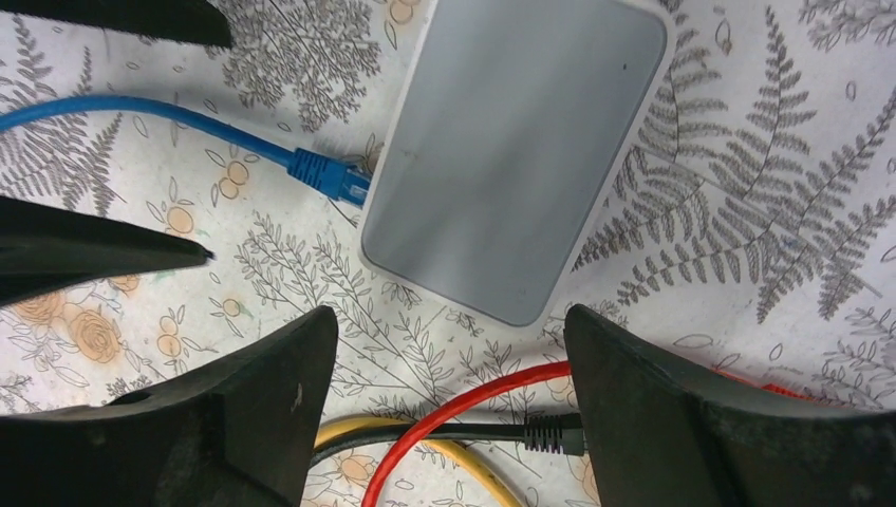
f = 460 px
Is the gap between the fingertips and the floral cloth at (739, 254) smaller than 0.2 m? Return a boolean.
true
